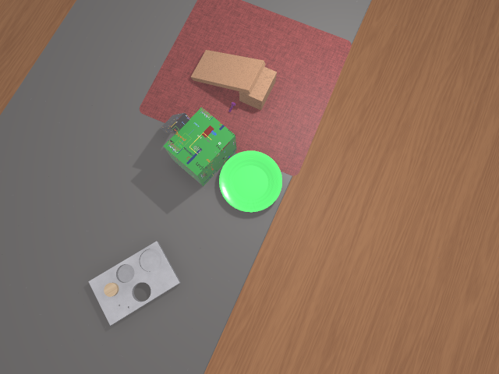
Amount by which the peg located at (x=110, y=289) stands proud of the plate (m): 0.010
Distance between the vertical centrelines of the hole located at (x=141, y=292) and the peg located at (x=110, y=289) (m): 0.067
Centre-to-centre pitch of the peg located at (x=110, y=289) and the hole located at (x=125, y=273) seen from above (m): 0.045
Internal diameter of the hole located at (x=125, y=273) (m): 0.042
